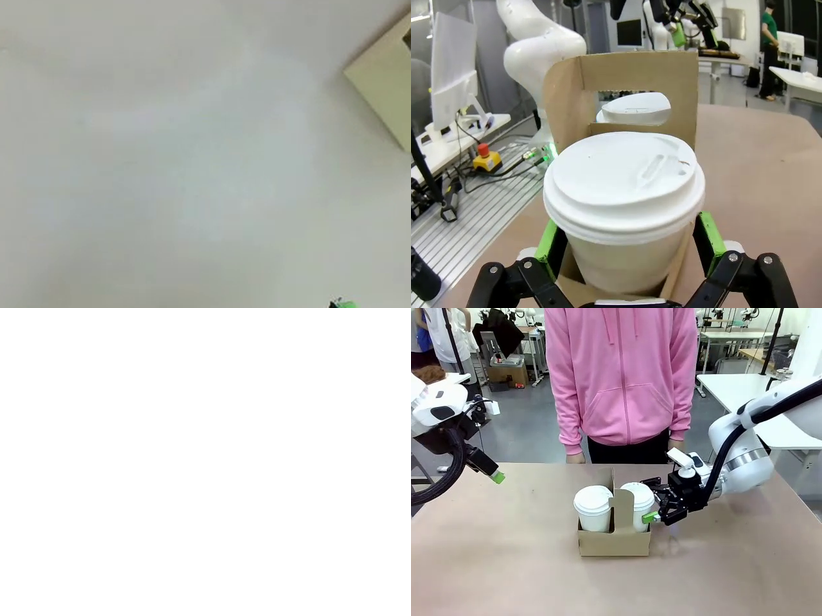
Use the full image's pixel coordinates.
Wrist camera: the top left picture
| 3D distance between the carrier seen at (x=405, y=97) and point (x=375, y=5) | 10.4 centimetres |
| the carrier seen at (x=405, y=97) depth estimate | 32.0 centimetres |
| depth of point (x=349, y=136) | 36.9 centimetres |
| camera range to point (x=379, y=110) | 36.3 centimetres |
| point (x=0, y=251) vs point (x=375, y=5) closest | point (x=0, y=251) |
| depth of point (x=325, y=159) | 36.4 centimetres |
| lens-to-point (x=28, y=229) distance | 32.7 centimetres |
